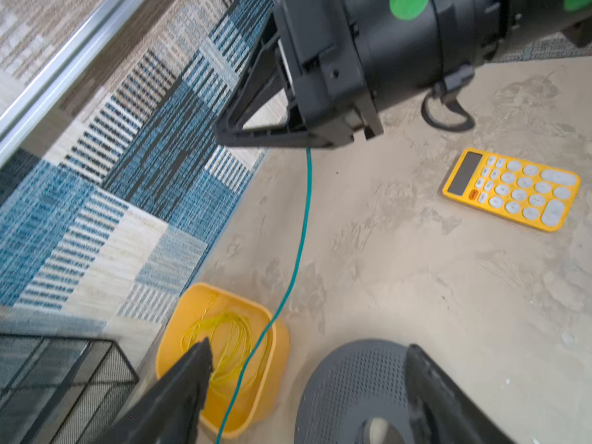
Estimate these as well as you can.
### If this photo were printed on thin paper and held up to a light, would the grey perforated spool look to the right or left of the yellow calculator when seen from the back?
Right

### In the camera image, which way does the gripper travel when it goes straight from the yellow calculator over to the grey perforated spool: right or left?
Left

### Reading the image line by line, starting at the top like a page of text, which of the yellow calculator or the grey perforated spool comes earlier?
The yellow calculator

